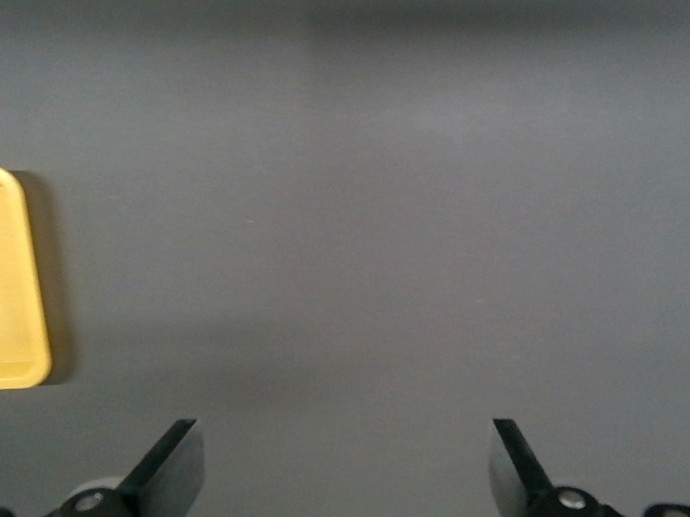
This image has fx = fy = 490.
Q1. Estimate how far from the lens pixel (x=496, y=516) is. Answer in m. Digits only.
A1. 0.641

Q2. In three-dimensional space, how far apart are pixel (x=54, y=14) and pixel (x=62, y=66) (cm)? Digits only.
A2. 5.5

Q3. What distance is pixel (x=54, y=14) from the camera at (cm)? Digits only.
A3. 56.4

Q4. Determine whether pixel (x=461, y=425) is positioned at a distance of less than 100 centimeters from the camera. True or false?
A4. True

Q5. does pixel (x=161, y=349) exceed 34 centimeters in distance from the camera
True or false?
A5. True

